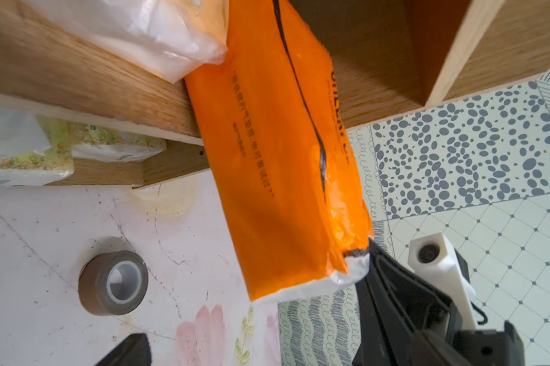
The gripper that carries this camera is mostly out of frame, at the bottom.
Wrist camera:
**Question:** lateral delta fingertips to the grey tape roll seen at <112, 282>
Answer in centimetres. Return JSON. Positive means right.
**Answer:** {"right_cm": -15.8}

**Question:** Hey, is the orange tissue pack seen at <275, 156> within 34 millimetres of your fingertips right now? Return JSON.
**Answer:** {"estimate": false}

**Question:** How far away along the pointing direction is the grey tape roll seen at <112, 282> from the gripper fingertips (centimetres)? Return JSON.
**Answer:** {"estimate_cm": 13.5}

